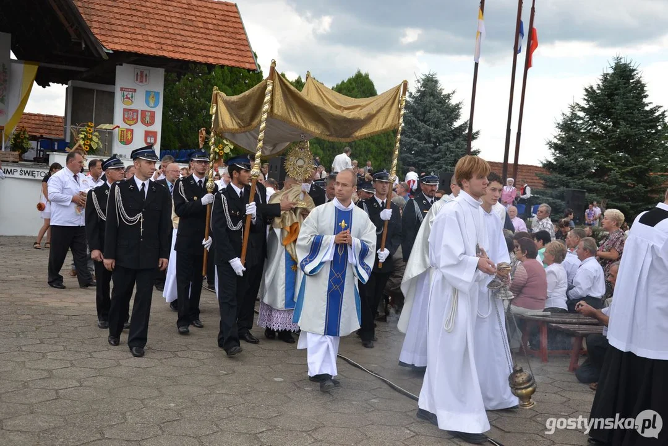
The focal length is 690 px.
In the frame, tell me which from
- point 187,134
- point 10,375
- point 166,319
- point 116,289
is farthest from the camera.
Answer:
point 187,134

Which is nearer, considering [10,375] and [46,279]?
[10,375]

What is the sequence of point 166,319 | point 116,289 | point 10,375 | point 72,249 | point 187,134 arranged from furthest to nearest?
point 187,134 → point 72,249 → point 166,319 → point 116,289 → point 10,375

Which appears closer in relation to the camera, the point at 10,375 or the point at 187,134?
the point at 10,375

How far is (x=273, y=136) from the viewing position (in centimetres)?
888

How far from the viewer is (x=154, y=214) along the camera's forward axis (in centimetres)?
697

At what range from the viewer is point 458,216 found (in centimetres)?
521

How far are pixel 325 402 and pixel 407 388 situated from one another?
3.26 feet

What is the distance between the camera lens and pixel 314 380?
20.0 ft

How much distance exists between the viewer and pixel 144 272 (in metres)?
6.81

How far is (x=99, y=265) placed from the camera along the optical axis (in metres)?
7.70

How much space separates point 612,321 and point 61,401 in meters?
4.10

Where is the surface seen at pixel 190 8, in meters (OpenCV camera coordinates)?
(-4.15, -6.19, 19.86)

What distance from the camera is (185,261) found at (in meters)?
7.91

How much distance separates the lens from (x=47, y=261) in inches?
504

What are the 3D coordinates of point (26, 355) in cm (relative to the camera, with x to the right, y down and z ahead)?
(-284, 123, 635)

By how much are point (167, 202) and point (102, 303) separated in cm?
155

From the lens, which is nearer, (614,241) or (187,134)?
(614,241)

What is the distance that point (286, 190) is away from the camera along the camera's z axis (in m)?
7.97

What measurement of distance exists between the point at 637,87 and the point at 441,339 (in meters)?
23.9

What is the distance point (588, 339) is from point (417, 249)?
74.4 inches

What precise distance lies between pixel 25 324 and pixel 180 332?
1.69 meters

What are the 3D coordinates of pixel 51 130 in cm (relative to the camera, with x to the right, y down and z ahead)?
(-1451, -475, 3525)
